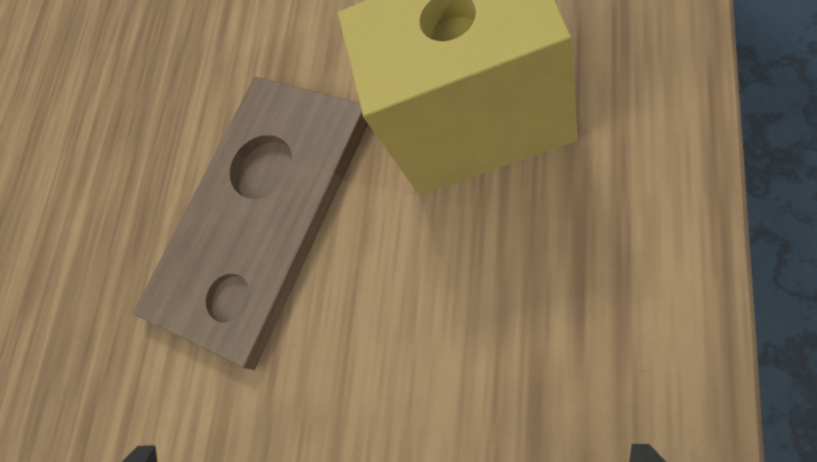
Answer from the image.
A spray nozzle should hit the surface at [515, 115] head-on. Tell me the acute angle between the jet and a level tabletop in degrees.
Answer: 0 deg
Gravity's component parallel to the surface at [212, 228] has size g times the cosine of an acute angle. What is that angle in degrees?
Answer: 90 deg
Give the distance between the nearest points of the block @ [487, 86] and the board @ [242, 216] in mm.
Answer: 12 mm
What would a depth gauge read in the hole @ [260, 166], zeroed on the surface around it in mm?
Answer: 8 mm
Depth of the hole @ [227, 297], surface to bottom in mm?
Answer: 5 mm
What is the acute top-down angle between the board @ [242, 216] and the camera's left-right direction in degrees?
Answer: 66 deg
